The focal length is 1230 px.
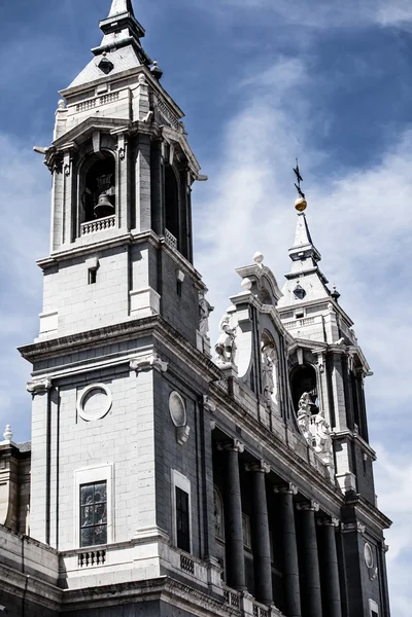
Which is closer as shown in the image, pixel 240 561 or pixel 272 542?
pixel 240 561

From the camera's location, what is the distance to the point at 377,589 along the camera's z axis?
5856cm

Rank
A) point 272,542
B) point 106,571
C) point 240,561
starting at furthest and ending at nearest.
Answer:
point 272,542
point 240,561
point 106,571

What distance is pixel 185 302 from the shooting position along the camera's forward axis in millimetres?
44000

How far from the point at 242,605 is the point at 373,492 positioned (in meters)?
20.4

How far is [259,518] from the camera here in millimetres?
47562

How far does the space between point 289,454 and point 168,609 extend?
50.3 feet

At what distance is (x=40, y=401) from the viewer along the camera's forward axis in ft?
134

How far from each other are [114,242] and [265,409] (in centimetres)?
1166

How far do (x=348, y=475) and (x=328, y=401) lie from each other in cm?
409

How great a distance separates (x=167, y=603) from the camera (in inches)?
1444

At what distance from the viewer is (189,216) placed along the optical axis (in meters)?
46.4

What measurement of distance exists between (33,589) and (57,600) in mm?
1433

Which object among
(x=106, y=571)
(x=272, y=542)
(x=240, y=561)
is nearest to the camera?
(x=106, y=571)

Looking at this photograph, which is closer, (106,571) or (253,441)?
(106,571)

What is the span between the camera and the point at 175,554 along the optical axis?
38000 millimetres

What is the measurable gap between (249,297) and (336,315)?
1273 centimetres

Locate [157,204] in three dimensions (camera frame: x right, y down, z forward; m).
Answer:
(-1.73, -3.69, 43.44)

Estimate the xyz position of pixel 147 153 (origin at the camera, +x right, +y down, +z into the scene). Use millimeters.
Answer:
(-2077, -5532, 43906)

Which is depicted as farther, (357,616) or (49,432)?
(357,616)

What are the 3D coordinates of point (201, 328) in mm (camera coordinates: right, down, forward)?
(-169, 731, 44781)

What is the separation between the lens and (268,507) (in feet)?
175

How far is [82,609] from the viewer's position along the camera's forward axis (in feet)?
122
